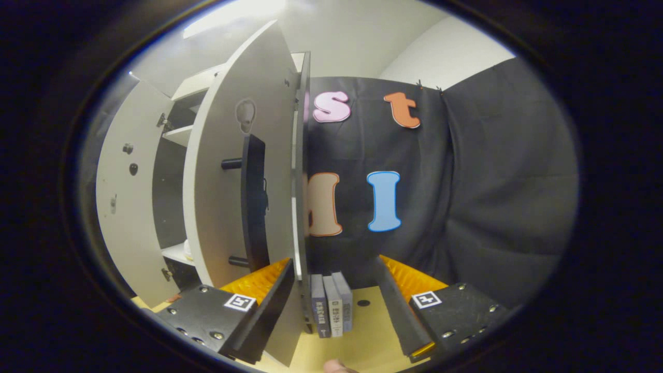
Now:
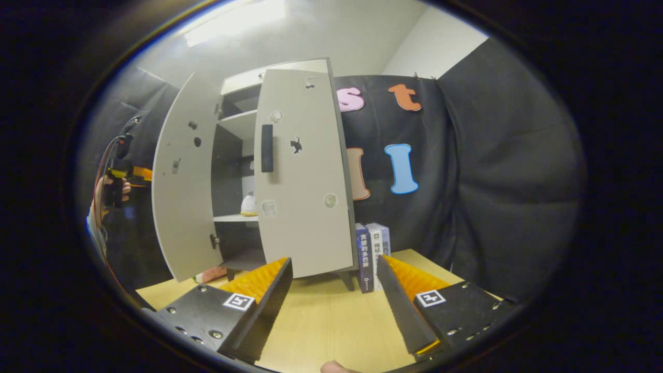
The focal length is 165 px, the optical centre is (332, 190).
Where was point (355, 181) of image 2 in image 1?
[323, 214]
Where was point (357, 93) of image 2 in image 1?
[344, 99]
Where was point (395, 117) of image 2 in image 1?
[386, 134]
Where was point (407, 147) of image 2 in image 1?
[395, 175]
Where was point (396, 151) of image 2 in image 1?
[381, 179]
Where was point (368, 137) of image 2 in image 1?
[348, 159]
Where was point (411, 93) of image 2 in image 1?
[411, 105]
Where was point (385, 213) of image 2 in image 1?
[356, 254]
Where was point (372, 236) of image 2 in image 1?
[330, 303]
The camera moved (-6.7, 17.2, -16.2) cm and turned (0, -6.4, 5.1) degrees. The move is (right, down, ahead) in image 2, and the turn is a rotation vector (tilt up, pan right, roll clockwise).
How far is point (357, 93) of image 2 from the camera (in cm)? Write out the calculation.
Match in image 1: (344, 99)
Lens distortion: too large to triangulate
Estimated depth ≈ 90.1 cm
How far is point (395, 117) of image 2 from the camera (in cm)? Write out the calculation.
Match in image 1: (386, 134)
Lens distortion: too large to triangulate
Estimated depth ≈ 88.3 cm
